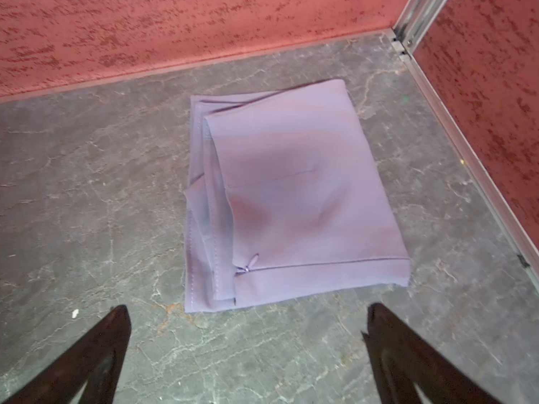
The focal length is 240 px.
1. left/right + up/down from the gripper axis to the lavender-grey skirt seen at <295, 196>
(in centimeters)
right 4.9 cm, down 3.2 cm
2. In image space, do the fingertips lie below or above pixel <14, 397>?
above
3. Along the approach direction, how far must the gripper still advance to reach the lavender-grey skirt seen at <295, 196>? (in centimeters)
15.1 cm
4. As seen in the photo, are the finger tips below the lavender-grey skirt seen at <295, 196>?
yes
